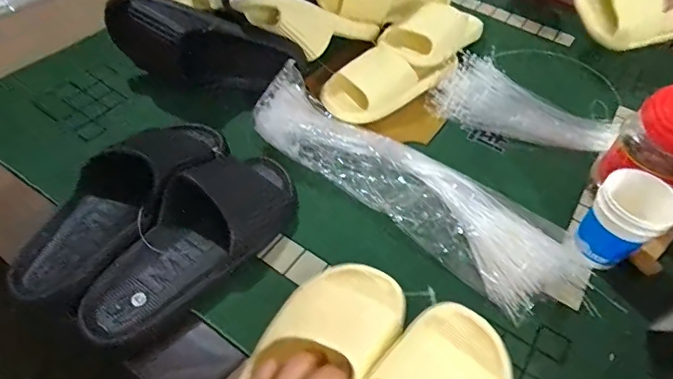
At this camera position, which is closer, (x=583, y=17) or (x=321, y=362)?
(x=321, y=362)

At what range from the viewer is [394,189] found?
21.28 inches

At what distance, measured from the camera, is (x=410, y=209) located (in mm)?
524

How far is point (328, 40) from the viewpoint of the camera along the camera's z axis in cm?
67.8

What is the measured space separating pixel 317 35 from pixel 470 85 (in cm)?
24.0

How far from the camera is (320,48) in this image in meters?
0.673

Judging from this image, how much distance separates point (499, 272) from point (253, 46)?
0.499m

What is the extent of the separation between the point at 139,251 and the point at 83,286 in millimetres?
59

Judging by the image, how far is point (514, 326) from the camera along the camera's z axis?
449 mm

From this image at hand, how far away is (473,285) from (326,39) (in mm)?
409

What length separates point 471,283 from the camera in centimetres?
48.8

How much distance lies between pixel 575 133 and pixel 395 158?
29.1cm

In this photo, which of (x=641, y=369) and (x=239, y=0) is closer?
(x=641, y=369)

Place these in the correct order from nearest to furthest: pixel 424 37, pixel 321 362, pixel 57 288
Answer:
pixel 321 362
pixel 57 288
pixel 424 37

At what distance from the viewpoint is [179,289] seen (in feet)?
1.468

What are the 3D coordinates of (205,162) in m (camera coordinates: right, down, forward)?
(-0.151, -0.032, 0.527)

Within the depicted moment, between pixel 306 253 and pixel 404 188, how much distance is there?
5.50 inches

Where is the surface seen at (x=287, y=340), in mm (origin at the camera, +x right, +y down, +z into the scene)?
(-41, 126, 379)

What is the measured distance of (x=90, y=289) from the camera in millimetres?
437

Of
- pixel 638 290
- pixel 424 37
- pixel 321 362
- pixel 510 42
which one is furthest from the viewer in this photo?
pixel 510 42

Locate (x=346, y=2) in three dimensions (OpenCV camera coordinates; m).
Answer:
(0.018, -0.314, 0.762)

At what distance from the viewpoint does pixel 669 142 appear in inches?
19.88

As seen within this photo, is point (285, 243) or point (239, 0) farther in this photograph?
point (239, 0)
